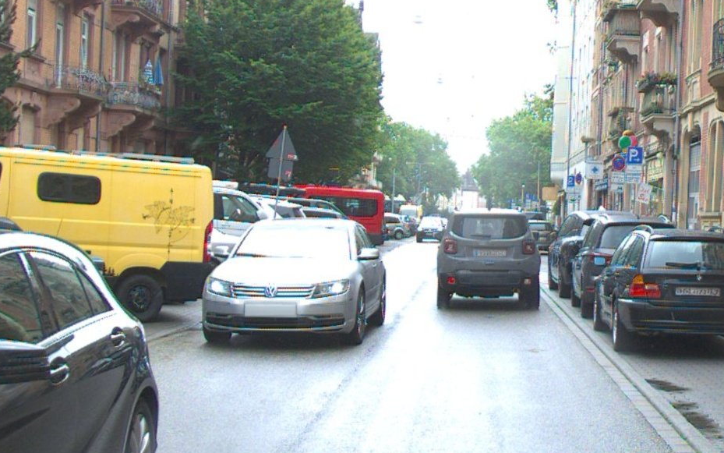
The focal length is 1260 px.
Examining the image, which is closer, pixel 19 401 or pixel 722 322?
pixel 19 401

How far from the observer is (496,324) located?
17965mm

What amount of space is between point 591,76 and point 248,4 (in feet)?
59.2

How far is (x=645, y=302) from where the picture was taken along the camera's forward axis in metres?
14.0

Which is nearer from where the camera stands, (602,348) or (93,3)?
(602,348)

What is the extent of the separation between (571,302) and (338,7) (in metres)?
35.9

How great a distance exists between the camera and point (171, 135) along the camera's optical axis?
5926cm

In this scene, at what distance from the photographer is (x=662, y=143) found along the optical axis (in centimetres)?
3855

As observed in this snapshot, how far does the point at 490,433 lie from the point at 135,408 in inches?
136

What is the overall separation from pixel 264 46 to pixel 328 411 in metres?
44.5

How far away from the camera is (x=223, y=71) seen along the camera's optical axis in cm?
5414

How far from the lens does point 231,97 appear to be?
53.7 m

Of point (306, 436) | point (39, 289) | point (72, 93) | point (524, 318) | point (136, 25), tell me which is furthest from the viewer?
point (136, 25)

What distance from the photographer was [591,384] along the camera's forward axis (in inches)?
455

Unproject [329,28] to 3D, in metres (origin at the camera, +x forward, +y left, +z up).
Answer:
(55.61, 1.41, 8.27)

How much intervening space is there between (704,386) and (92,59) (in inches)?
1544

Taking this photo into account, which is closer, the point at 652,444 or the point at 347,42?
the point at 652,444

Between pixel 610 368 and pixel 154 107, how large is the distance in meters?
40.6

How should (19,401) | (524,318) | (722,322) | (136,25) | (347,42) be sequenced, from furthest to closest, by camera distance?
(347,42)
(136,25)
(524,318)
(722,322)
(19,401)

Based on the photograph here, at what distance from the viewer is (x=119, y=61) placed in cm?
5081

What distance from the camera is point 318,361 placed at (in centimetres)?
1356

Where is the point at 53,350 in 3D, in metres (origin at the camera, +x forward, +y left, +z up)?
(5.15, 1.20, -0.46)

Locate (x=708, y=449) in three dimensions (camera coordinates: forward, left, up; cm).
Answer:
(830, -232, -144)
